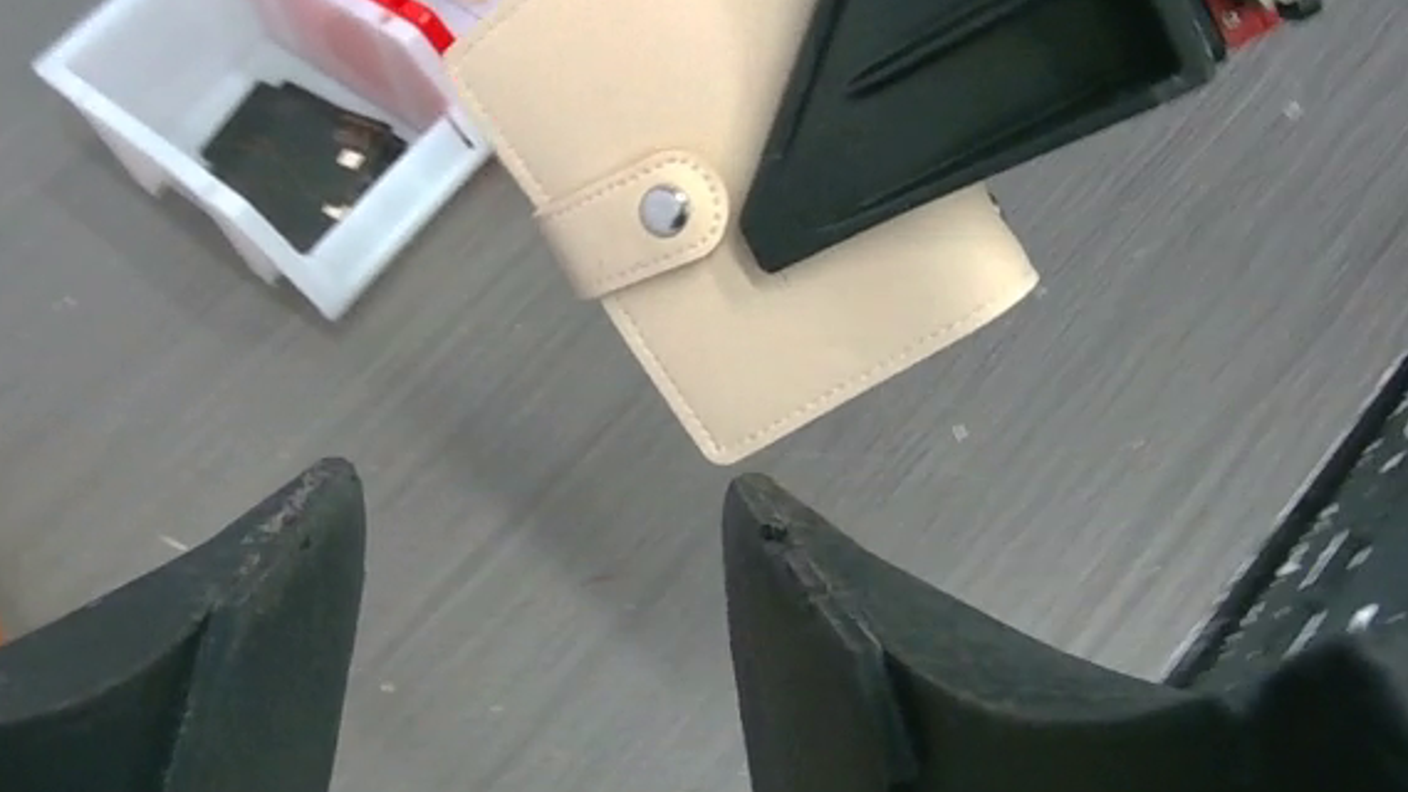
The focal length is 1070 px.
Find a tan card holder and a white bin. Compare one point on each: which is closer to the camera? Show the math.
Tan card holder: at (624, 63), depth ≈ 20.4 cm
White bin: at (231, 18), depth ≈ 55.4 cm
Compare the depths: 20.4 < 55.4
Answer: tan card holder
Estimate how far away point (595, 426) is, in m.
0.471
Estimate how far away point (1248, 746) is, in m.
0.041
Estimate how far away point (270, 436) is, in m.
0.485
